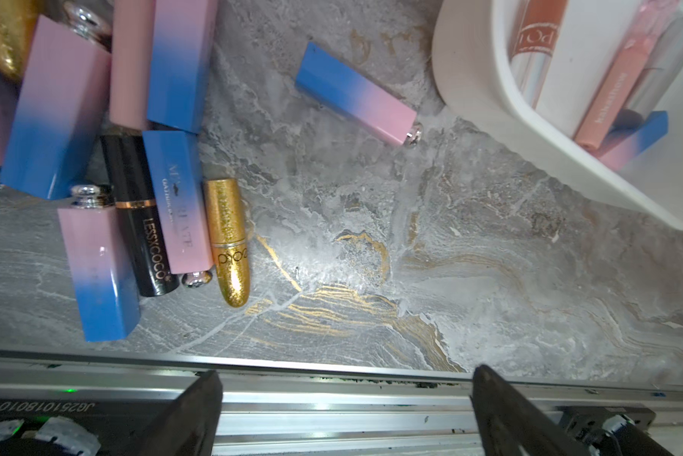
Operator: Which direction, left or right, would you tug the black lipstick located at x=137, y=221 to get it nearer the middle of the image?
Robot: right
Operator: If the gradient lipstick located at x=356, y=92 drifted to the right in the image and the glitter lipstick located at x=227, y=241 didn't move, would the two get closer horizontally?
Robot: no
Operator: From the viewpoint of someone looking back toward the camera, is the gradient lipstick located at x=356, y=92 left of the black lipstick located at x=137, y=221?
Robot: yes
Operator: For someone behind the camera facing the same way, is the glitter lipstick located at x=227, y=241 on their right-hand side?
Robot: no
